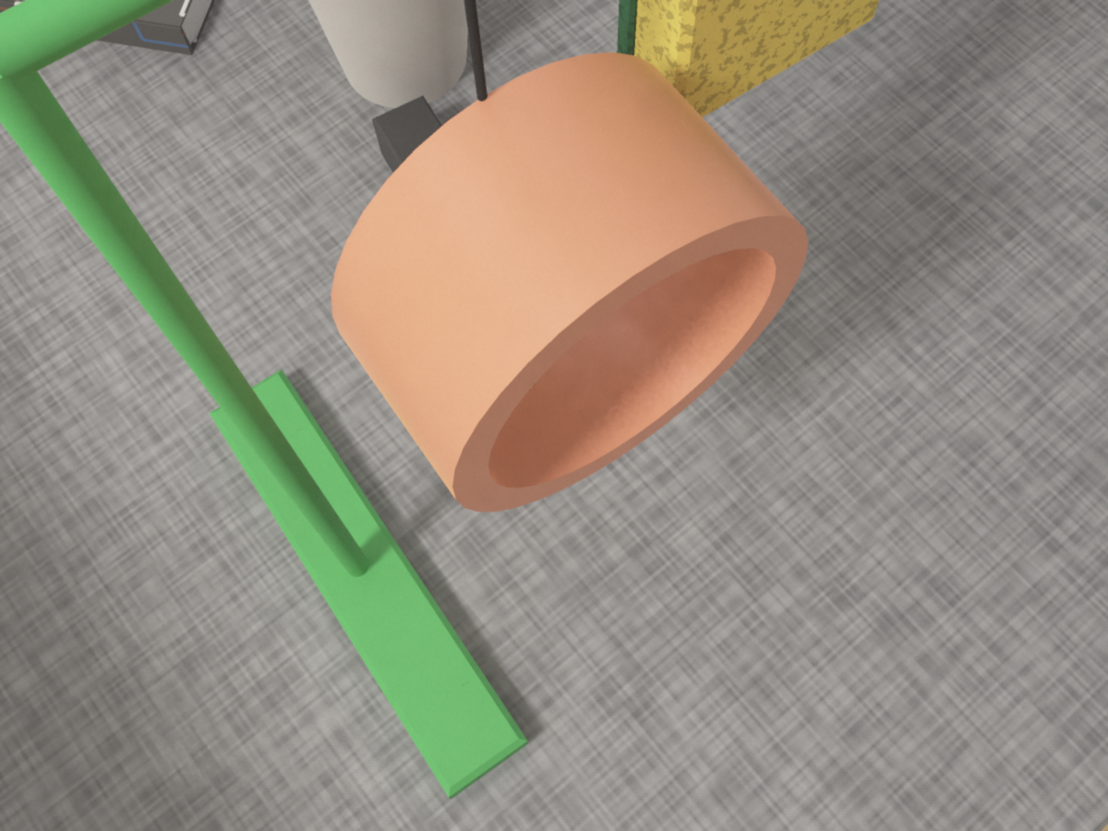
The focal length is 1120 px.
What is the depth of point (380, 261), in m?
0.22
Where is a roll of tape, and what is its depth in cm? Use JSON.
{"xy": [551, 262], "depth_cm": 20.2}
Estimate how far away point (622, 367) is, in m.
0.28
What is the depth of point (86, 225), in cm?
17.5
